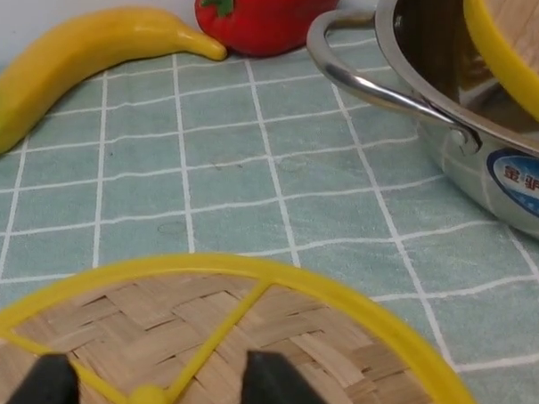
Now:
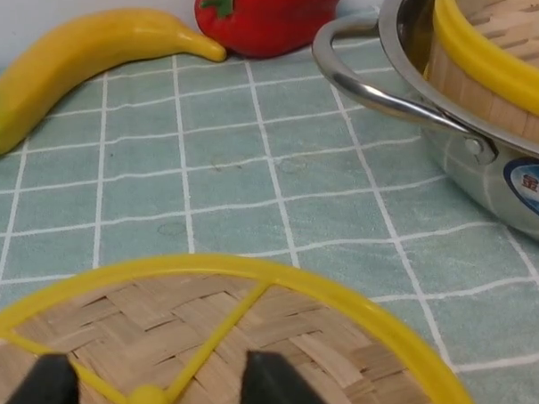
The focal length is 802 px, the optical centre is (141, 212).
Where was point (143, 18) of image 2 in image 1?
[143, 16]
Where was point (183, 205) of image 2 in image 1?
[183, 204]
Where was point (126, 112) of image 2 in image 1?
[125, 111]
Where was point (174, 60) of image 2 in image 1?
[174, 58]
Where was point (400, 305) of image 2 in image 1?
[401, 304]
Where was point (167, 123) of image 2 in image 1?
[167, 122]
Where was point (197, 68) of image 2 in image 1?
[197, 66]
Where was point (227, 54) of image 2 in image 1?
[227, 53]
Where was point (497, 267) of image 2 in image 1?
[498, 266]
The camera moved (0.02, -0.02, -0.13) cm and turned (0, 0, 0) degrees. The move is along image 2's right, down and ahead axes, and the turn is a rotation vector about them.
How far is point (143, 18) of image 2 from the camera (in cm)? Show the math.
In image 1: (143, 16)
Lens distortion: small
Corrected for the turn = (143, 16) rotated by (0, 0, 0) degrees = (143, 16)
Parallax in y = 16 - 18 = -2 px, too small to triangulate
Depth by eye ≈ 48.9 cm
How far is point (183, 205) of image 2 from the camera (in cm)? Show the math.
In image 1: (183, 204)
Lens distortion: small
Corrected for the turn = (183, 204) rotated by (0, 0, 0) degrees = (183, 204)
Parallax in y = 204 - 205 = -1 px, too small to triangulate
Depth by eye ≈ 38.1 cm
